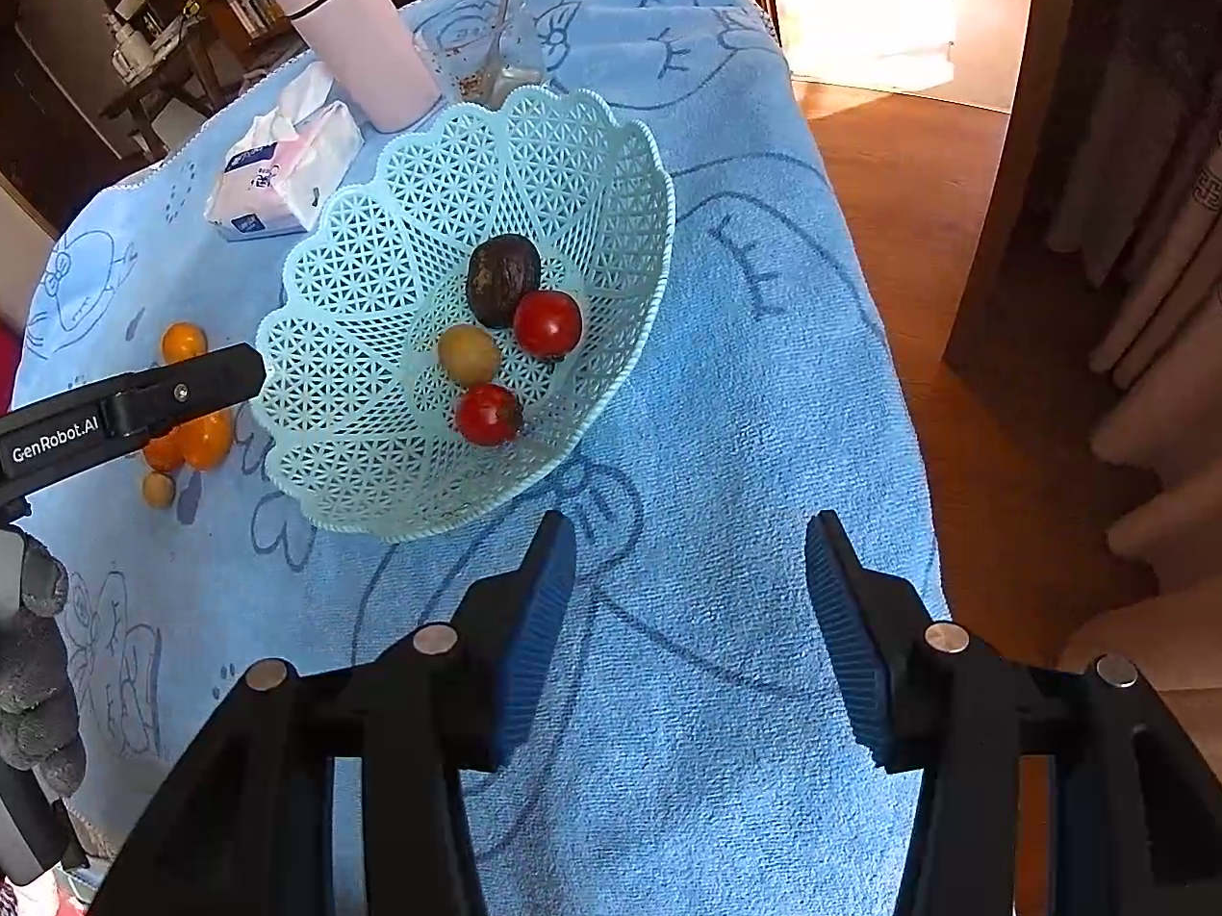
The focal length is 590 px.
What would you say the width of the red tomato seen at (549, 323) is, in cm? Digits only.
2.9
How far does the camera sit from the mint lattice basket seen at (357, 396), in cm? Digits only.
26.0
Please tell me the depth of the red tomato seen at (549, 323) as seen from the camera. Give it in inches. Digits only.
9.1
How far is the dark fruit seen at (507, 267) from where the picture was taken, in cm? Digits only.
24.3
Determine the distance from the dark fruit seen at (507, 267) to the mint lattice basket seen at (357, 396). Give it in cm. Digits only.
10.4
